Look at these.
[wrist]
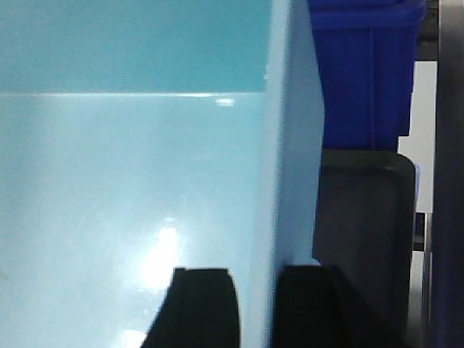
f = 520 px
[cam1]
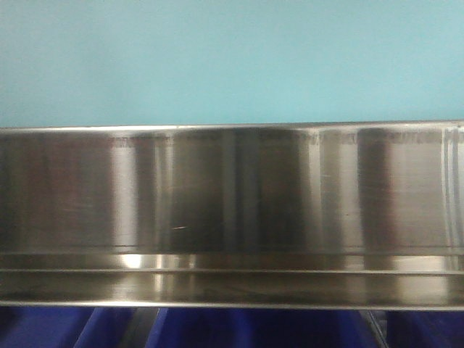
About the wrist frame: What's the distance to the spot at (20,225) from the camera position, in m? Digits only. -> 0.233
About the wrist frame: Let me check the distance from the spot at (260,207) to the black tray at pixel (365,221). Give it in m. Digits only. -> 0.398
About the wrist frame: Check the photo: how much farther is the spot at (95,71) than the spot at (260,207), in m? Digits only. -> 0.136
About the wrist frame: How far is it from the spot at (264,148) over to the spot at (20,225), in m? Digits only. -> 0.154
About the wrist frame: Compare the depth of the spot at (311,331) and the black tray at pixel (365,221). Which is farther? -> black tray at pixel (365,221)
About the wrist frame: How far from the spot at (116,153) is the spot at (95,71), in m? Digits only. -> 0.043
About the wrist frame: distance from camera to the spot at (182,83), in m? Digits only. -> 0.248
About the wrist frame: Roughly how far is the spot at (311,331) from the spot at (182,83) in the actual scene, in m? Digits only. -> 0.175
